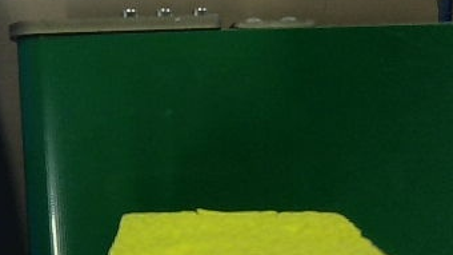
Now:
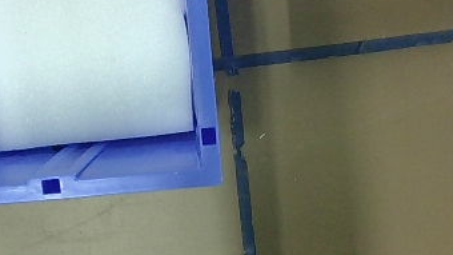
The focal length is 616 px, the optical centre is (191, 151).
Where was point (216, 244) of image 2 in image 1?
out of view
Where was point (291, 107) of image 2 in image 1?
out of view
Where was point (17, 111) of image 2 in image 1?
out of view
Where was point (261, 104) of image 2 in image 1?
out of view
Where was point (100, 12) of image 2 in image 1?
out of view
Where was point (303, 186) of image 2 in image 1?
out of view
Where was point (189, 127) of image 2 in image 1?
out of view
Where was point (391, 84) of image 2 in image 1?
out of view
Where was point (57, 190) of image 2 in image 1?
out of view
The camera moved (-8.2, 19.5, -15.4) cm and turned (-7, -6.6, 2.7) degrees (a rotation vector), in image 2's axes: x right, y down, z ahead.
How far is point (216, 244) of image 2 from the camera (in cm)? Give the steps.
In image 1: out of view, so can't triangulate
Depth ≈ 51.5 cm
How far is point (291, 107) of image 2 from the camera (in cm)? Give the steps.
In image 1: out of view, so can't triangulate
Depth ≈ 49.7 cm
